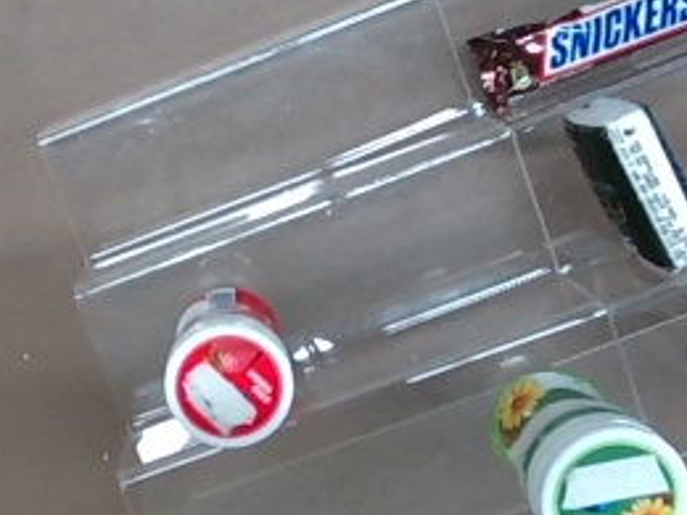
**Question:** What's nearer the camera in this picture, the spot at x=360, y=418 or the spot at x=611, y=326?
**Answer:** the spot at x=611, y=326

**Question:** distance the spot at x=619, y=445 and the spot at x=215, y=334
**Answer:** 0.144 m

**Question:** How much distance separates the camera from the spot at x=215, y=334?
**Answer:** 0.394 m

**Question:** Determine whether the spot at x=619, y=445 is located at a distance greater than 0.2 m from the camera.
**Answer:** yep

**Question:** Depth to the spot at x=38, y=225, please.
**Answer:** 0.569 m

